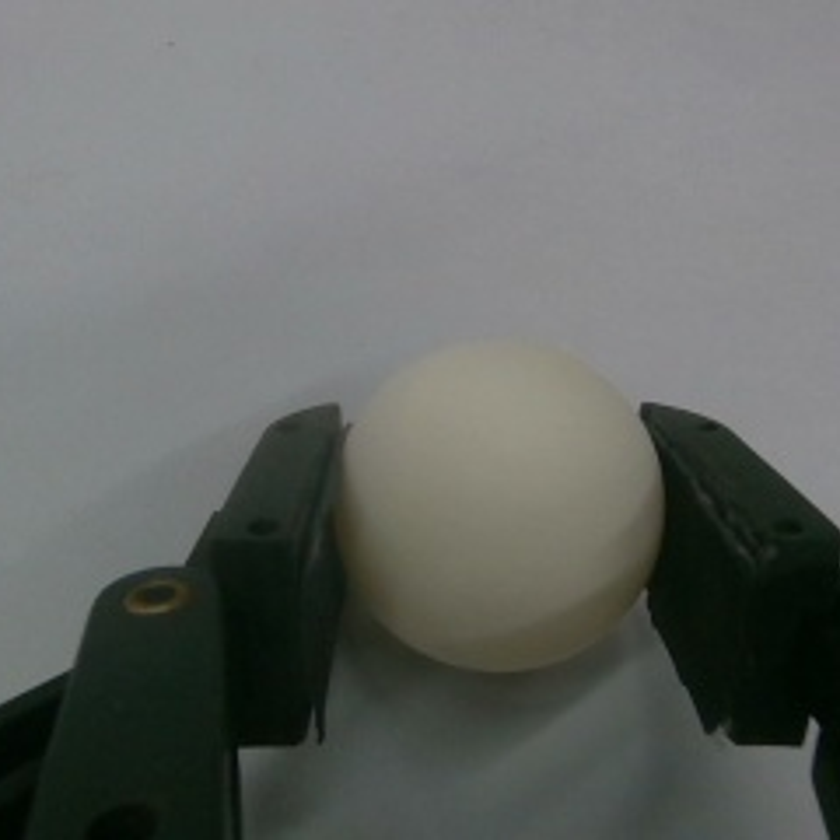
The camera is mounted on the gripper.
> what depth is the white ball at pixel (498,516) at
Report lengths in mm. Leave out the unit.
66
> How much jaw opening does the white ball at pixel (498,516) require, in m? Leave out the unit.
0.031
